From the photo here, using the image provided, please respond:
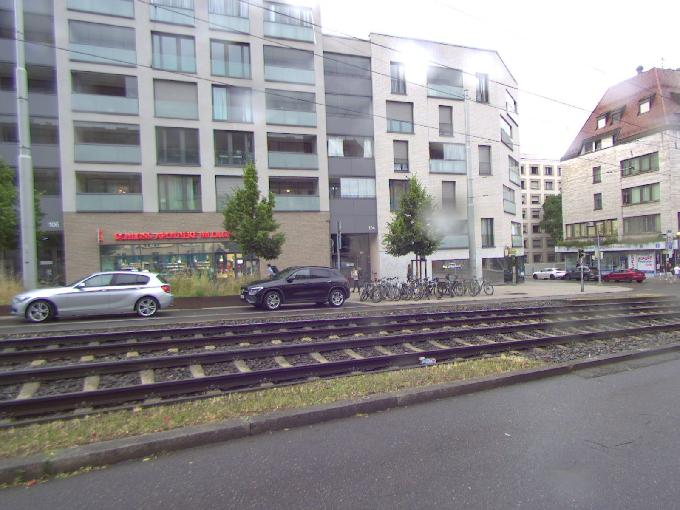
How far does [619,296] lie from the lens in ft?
59.0

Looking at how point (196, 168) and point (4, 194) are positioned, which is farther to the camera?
point (196, 168)

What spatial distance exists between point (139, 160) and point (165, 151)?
5.50ft

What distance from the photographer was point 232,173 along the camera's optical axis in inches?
1119

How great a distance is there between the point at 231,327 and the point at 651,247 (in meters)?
48.5

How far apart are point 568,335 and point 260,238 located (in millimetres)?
15189

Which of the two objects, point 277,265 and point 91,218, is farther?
point 91,218

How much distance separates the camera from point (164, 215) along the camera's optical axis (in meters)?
27.1

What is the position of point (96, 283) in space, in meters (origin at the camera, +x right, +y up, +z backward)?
(-7.42, -0.84, -13.34)

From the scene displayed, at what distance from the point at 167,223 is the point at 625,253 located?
4701 cm

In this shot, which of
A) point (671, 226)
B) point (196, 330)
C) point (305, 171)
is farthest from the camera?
point (671, 226)

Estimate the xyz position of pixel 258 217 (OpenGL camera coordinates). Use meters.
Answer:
(-3.98, 1.78, -20.88)

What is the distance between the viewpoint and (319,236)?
29.7 metres

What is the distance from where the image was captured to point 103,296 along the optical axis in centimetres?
1334

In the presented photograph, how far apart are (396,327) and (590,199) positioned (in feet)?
163

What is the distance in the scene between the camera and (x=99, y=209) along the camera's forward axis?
1027 inches

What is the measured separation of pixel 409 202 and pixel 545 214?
203 feet

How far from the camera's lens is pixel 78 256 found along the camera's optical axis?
2579 centimetres

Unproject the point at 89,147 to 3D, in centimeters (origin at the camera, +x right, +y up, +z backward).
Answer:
(-1482, 615, -2605)

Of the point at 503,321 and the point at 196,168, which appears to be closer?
the point at 503,321

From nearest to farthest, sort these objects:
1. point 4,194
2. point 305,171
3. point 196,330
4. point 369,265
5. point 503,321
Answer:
1. point 196,330
2. point 503,321
3. point 4,194
4. point 305,171
5. point 369,265

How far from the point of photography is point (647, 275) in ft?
135

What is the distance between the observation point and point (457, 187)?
32.9 metres
